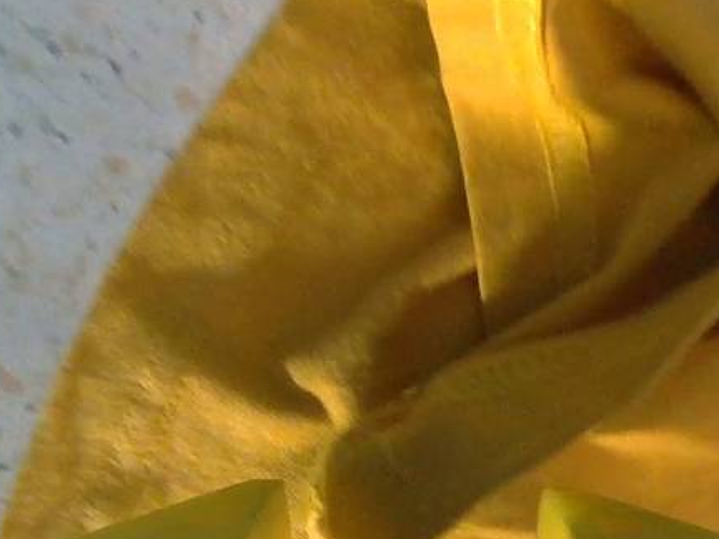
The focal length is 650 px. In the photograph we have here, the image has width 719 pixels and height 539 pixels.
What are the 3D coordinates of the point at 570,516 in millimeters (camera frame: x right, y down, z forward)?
(26, 30, 76)

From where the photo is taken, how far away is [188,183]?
119mm

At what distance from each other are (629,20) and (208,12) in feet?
0.242

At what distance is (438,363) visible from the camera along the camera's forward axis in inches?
4.73

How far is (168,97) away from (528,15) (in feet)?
0.212

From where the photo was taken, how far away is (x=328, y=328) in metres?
0.121

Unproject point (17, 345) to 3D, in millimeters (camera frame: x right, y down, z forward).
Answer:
(-62, 14, 121)

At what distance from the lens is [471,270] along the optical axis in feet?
0.390

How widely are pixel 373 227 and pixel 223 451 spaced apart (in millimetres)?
50

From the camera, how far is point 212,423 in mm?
121

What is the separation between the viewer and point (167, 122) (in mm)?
119

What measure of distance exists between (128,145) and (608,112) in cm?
8.6

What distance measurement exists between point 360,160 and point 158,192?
0.121 ft

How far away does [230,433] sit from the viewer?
0.121 m

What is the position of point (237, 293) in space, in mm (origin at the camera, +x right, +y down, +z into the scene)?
(-22, 5, 121)

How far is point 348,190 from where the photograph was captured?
0.120 metres

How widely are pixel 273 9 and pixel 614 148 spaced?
0.066 metres

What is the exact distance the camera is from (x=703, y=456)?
119 millimetres
